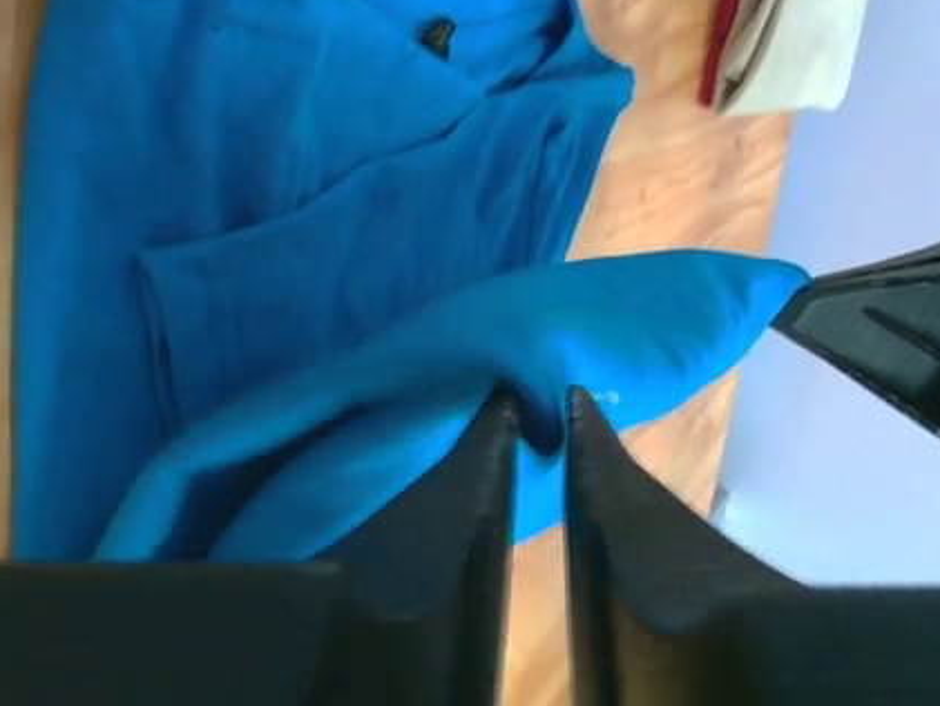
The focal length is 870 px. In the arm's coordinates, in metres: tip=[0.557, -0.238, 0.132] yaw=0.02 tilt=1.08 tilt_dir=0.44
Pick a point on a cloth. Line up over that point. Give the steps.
Cloth: pixel (289, 144)
Going straight down, the gripper lands at: (126, 254)
Gap right in the picture ≈ 0.047 m
Gap up in the picture ≈ 0.013 m
Picture right, in the arm's axes = (cos(yaw), sin(yaw)) = (cos(0.02), sin(0.02)) = (1.000, 0.020)
Picture up, in the arm's axes = (-sin(yaw), cos(yaw)) = (-0.020, 1.000)
Move = gap right · picture right + gap up · picture up = 0.047 · (1.000, 0.020) + 0.013 · (-0.020, 1.000) = (0.047, 0.014) m
New position = tip + move = (0.557, -0.238) + (0.047, 0.014) = (0.604, -0.224) m
Distance to move = √(0.047² + 0.014²) = 0.049 m
Lined up to begin with (within 0.02 m)? 0.049 ≥ 0.02, so no
